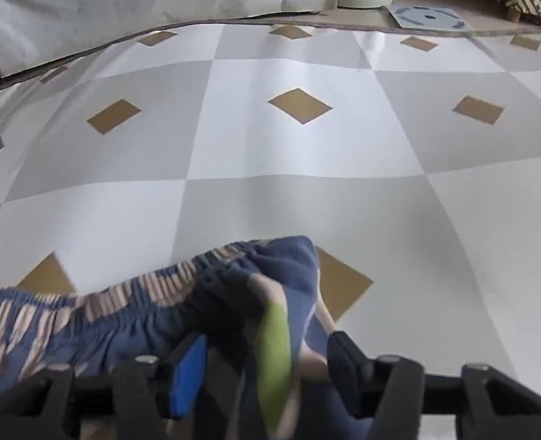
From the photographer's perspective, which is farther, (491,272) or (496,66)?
(496,66)

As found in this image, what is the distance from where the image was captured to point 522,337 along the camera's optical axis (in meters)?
0.16

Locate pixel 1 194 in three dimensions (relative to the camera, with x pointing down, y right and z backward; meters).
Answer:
(-0.027, -0.241, -0.300)

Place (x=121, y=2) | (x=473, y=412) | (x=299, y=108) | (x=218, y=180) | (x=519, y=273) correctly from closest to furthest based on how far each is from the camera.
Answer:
1. (x=473, y=412)
2. (x=519, y=273)
3. (x=218, y=180)
4. (x=299, y=108)
5. (x=121, y=2)

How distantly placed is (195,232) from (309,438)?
6.08 inches

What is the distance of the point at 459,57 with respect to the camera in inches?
17.09

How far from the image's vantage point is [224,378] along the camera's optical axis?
0.14 m

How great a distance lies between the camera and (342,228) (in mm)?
241

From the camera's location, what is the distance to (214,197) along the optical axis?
0.878 ft

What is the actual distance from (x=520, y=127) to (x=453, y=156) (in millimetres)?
92

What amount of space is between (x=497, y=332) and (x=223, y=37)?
435 millimetres

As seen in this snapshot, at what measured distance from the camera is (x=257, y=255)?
16.4 centimetres

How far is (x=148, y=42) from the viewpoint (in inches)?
18.27

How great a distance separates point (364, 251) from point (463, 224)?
0.225ft

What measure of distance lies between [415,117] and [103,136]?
275 mm

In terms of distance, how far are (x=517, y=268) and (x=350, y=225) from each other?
0.344 feet

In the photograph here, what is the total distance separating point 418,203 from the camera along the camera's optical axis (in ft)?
0.82

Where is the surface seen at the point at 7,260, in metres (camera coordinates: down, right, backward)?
(0.026, -0.189, -0.242)

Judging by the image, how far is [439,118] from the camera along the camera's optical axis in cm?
32.9

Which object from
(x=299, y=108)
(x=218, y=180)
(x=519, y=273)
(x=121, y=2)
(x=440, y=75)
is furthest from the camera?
(x=121, y=2)

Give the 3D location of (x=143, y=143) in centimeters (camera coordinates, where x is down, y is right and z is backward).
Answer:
(-6.3, -10.3, -31.2)

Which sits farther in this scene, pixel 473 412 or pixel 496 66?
pixel 496 66

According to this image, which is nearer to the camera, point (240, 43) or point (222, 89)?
point (222, 89)
